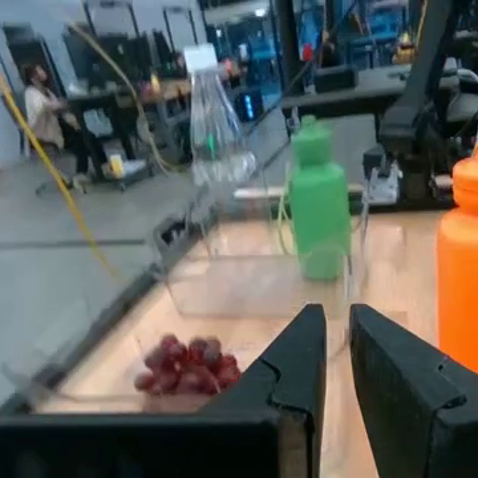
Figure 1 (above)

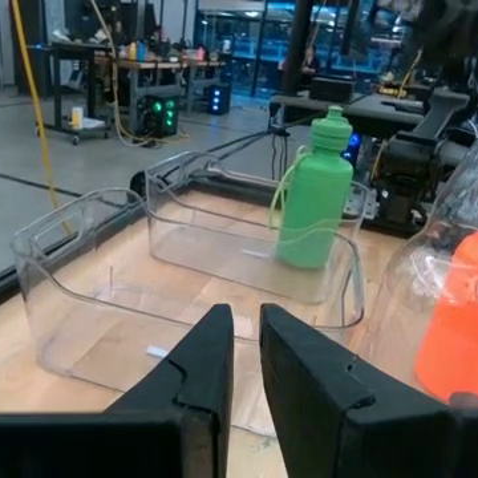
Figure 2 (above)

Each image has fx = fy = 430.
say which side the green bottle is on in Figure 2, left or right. right
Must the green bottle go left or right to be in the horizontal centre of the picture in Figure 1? left
